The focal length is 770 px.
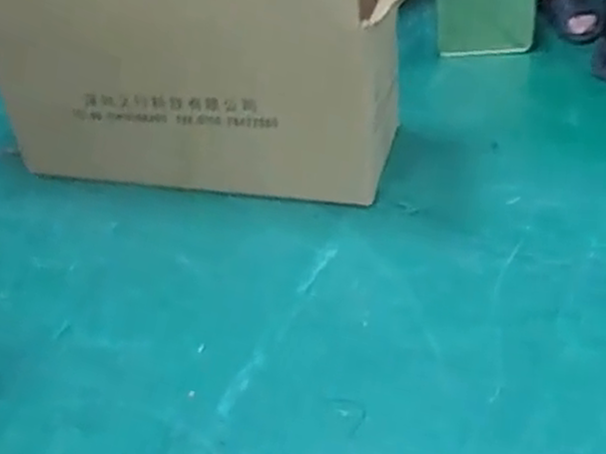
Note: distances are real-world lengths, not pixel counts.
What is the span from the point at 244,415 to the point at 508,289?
49.1 centimetres

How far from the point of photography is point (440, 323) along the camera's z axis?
1261mm

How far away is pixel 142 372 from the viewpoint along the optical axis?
3.971 feet

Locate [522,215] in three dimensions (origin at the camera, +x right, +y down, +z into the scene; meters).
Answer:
(0.407, -0.023, 1.436)

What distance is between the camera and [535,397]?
1.14 metres

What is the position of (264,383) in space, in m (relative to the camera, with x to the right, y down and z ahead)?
(-0.060, 0.239, 1.186)

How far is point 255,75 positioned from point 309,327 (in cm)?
56.2

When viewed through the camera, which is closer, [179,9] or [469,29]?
[179,9]

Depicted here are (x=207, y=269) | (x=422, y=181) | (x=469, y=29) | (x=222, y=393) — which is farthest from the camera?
(x=469, y=29)

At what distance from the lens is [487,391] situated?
1.16m

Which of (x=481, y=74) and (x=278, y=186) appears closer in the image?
(x=278, y=186)

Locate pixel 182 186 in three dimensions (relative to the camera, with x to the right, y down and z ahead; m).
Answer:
(-0.252, -0.086, 1.595)

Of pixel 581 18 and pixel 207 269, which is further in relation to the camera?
pixel 581 18

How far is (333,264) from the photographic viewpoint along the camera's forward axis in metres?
1.37

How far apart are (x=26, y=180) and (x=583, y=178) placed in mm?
1134

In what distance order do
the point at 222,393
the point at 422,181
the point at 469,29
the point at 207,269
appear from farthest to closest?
the point at 469,29, the point at 422,181, the point at 207,269, the point at 222,393

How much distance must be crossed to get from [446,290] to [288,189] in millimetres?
400

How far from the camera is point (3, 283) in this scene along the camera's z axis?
1.37 metres

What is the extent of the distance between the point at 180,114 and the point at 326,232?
358 millimetres

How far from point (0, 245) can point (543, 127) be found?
3.770 ft

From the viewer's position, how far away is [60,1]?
150.5 centimetres

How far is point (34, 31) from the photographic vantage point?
150.7 centimetres

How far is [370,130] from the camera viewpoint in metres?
1.48
